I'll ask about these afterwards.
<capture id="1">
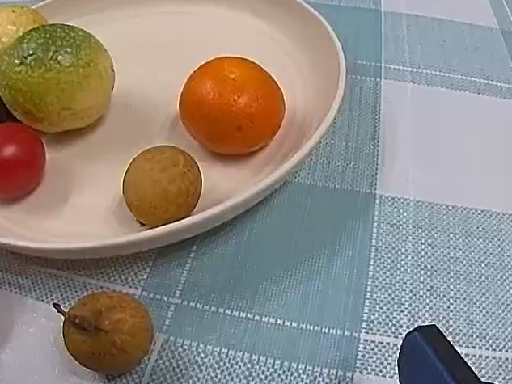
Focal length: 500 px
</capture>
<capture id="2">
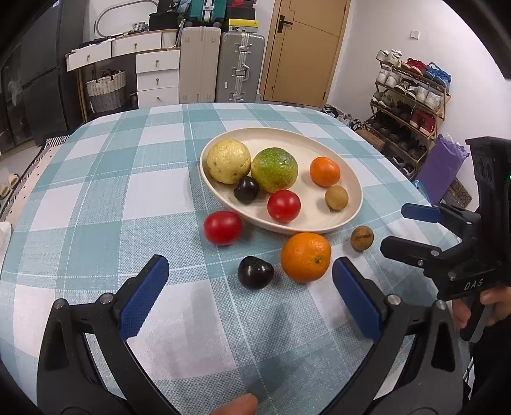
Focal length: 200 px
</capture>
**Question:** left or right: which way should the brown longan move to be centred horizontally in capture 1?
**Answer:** right

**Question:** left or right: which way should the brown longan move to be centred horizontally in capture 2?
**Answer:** left

